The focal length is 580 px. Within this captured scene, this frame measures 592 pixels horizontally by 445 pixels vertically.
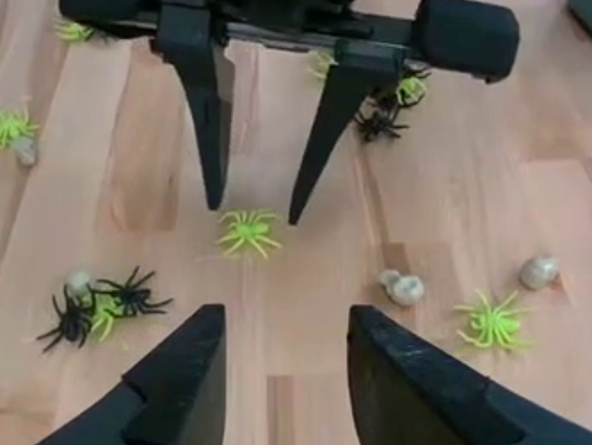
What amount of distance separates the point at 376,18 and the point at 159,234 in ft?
0.46

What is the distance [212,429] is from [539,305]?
210 millimetres

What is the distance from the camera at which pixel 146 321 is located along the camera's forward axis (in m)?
0.25

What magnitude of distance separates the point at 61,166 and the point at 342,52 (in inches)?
6.79

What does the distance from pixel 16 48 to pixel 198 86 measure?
0.717 ft

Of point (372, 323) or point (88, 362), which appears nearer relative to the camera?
point (372, 323)

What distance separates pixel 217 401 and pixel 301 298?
0.573 feet

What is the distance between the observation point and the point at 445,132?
0.32 metres

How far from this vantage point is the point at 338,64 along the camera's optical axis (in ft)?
0.77

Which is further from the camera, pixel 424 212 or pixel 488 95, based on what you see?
pixel 488 95

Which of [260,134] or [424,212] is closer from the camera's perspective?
[424,212]

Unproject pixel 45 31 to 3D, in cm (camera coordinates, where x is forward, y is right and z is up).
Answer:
(40.2, -18.0, 13.7)

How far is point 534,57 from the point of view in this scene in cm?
36.2

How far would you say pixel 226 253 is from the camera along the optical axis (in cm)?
27.6

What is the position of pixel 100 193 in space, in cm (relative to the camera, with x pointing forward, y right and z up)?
(30.2, -10.5, 1.6)

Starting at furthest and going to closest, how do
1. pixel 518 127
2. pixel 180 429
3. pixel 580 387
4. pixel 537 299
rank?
pixel 518 127 → pixel 537 299 → pixel 580 387 → pixel 180 429

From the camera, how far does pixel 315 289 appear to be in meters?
0.26

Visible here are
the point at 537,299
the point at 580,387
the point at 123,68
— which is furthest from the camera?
the point at 123,68

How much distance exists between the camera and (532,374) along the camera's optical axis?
0.773ft

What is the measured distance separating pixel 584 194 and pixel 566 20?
0.489 feet

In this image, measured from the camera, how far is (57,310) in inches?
9.96

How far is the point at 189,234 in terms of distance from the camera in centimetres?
28.4

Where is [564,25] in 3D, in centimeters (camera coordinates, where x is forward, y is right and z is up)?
(38.1, 16.8, 12.3)
